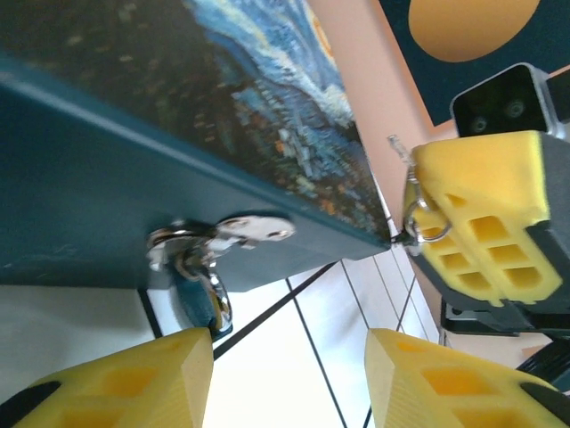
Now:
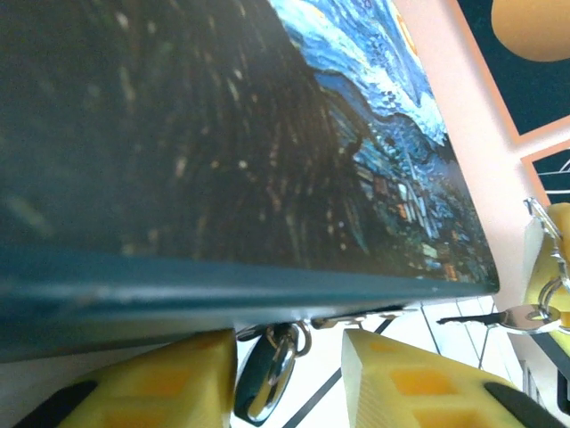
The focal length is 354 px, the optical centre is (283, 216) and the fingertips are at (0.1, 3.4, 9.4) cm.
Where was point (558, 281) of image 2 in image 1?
[416, 201]
